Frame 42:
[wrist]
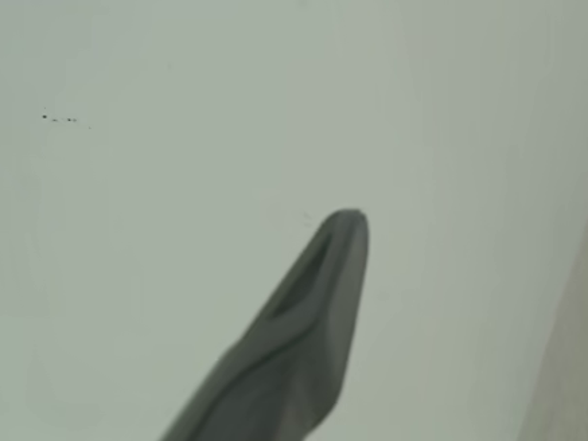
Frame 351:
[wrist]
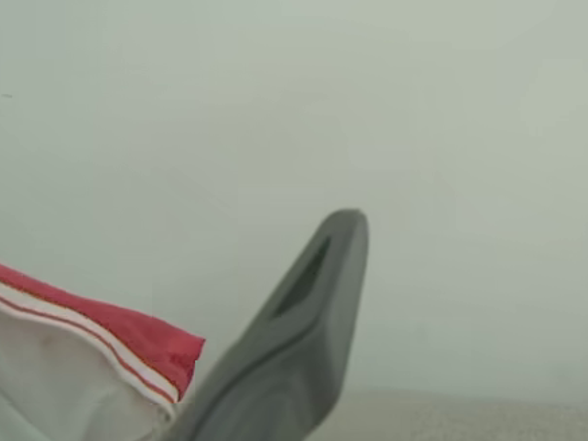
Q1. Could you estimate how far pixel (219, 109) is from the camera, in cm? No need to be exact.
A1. Approximately 61cm.

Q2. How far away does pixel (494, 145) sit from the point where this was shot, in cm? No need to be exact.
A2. Looks like 52cm.

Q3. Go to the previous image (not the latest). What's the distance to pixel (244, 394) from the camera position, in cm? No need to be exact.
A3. Depth: 8cm.

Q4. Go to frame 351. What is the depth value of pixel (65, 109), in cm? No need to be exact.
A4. The camera is 66cm from pixel (65, 109).

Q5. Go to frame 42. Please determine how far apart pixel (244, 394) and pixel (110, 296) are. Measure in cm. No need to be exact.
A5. Just about 87cm.

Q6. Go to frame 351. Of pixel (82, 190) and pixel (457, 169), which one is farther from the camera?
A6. Pixel (82, 190) is deeper.

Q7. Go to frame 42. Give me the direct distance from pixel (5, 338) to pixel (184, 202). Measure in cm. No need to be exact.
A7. I get 37cm.

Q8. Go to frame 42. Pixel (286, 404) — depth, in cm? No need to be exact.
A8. The camera is 8cm from pixel (286, 404).

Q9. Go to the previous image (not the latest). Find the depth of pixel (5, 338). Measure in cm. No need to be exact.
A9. It's roughly 101cm from the lens.

